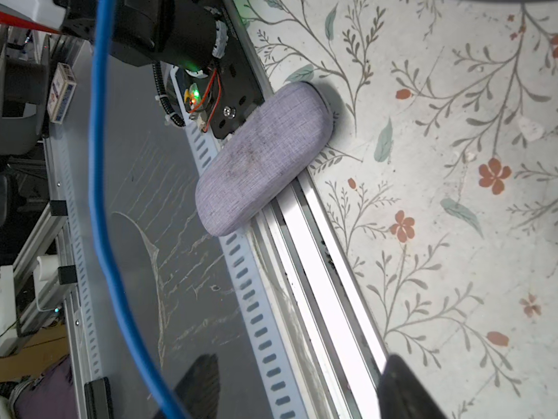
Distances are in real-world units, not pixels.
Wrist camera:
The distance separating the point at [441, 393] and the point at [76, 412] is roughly sixty-six centimetres.
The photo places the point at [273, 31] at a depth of thirty-one centimetres.
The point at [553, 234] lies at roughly eighteen centimetres from the camera.
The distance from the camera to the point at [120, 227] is fifty-two centimetres.
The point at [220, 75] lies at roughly thirty-five centimetres from the camera.
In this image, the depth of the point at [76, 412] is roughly sixty-five centimetres.
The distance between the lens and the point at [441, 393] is twenty-two centimetres.
